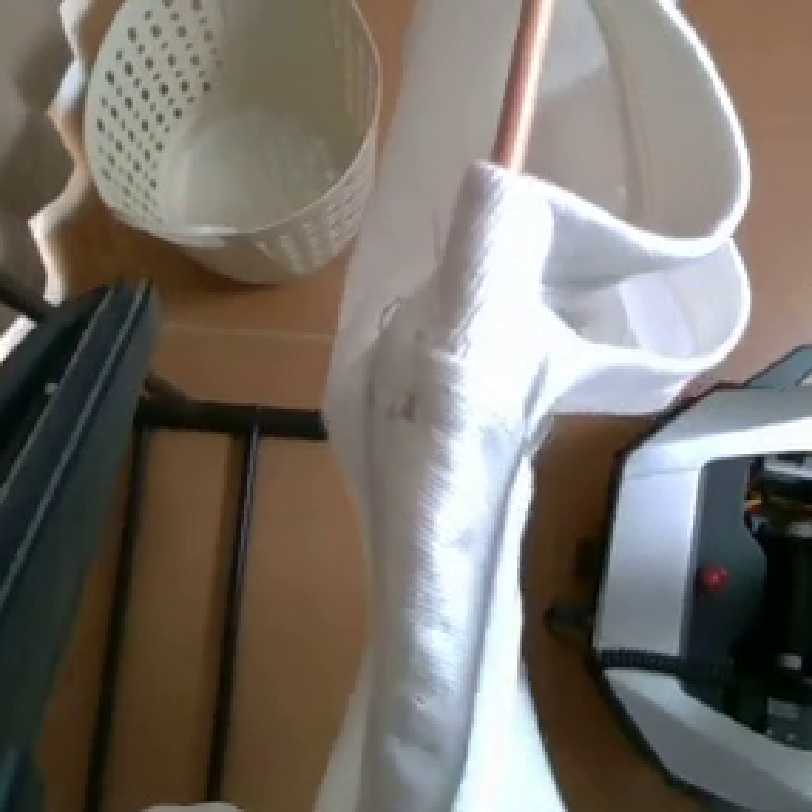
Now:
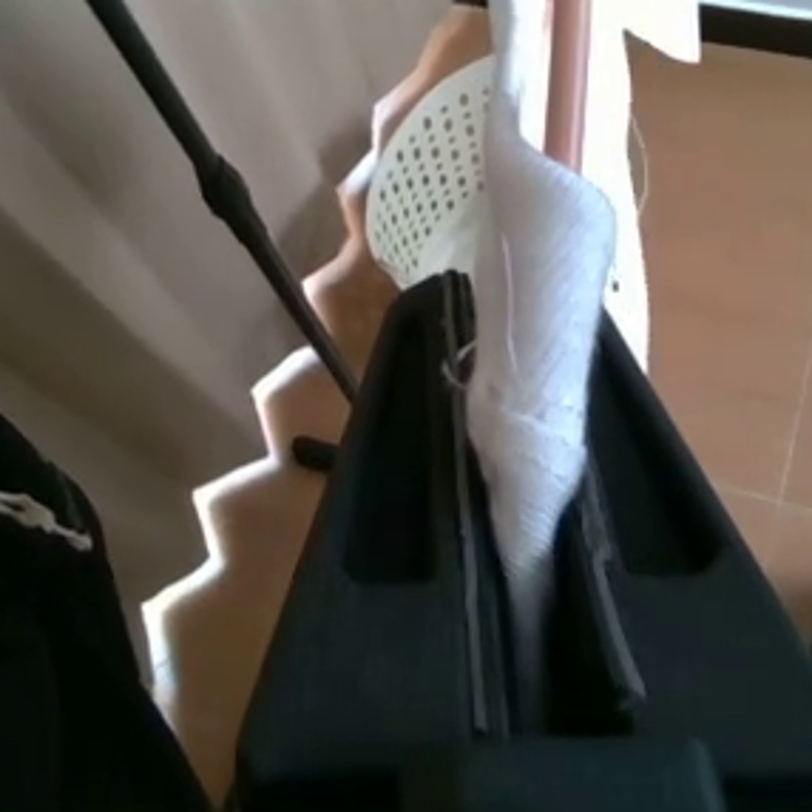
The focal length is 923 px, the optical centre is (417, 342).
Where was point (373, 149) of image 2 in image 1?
[76, 60]
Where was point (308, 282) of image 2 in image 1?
[36, 221]
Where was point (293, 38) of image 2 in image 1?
out of view
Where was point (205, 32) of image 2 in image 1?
out of view
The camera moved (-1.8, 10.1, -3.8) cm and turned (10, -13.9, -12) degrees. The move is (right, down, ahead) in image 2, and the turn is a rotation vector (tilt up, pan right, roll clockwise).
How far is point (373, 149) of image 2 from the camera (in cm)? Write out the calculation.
Match in image 1: (76, 60)
Lens distortion: small
With the camera's turn undone = (76, 60) rotated by (-10, 13.9, 12) degrees = (364, 202)
Parallax in y = 202 - 149 = 53 px
Pixels from centre = 202 - 342 = -140 px
Depth = (focal length * move down - pixels from centre * move ahead) / parallax = (923 * 10.1 - (-140) * (-3.8)) / 53 = (9322.3 - 532) / 53 = 8790.3 / 53 = 165.9 cm
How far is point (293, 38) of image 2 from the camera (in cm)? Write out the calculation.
Match in image 1: out of view, so can't triangulate
Depth by eye: about 132.3 cm
